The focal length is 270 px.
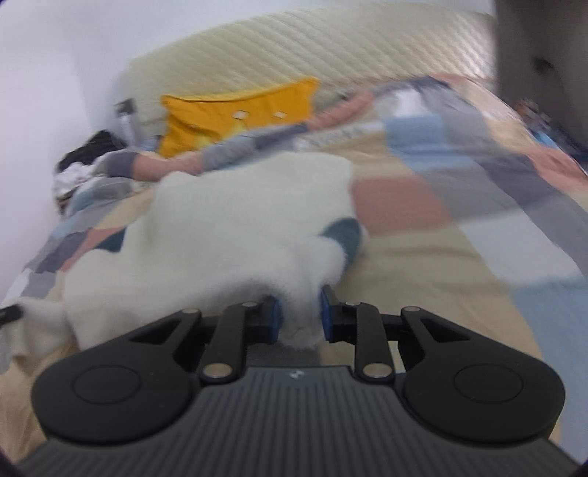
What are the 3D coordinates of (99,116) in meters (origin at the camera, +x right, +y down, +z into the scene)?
(-1.197, -0.662, 1.202)

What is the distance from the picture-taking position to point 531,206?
0.380 metres

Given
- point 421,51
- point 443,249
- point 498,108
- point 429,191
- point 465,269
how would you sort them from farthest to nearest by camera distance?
point 421,51 > point 498,108 > point 429,191 > point 443,249 > point 465,269

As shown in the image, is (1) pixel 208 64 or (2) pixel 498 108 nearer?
(2) pixel 498 108

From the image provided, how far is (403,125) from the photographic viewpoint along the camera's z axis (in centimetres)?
63.6

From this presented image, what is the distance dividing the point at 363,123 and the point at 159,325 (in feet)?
2.327

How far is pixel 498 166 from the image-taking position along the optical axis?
1.625 ft

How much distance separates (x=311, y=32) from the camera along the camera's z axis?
904 millimetres

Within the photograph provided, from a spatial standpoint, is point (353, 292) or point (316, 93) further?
point (316, 93)

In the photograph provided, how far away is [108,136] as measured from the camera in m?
1.219

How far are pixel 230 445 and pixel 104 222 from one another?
790 mm

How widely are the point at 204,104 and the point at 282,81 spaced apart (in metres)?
0.334

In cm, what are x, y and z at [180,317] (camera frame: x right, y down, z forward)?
(-4.0, 3.1, 8.3)

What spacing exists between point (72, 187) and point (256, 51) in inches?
41.31

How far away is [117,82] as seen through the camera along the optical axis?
1094mm

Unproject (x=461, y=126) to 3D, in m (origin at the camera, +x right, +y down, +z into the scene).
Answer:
(0.437, -0.273, 0.605)

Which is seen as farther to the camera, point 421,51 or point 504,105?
point 421,51

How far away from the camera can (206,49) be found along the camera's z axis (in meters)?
0.948

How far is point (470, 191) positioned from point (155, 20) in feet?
4.948

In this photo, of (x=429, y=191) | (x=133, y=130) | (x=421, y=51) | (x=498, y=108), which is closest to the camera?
(x=429, y=191)

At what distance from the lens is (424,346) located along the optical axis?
2.50 inches

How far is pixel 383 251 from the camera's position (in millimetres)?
362

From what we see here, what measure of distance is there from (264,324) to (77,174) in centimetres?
137.8
